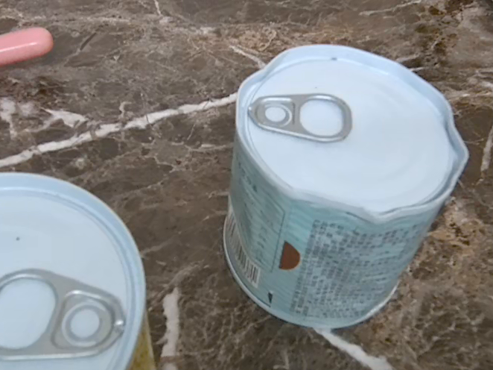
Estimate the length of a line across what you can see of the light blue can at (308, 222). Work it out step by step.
True size ≈ 9.6 cm
Opposite edges: (267, 312), (384, 58)
Size in pixels = √((384 − 267)² + (312 − 58)²) = 280 px
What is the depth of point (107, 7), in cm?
29.9
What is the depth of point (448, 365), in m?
0.183
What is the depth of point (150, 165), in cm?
22.7
